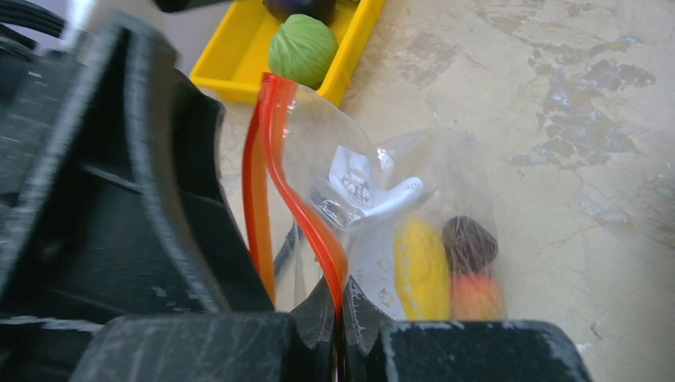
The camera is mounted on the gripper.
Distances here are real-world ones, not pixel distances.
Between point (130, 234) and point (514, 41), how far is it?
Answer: 48.5 cm
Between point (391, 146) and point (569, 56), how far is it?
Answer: 23.6 cm
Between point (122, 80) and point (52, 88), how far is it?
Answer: 2.2 cm
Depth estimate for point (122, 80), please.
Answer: 8.9 cm
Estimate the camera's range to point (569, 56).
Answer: 40.4 cm
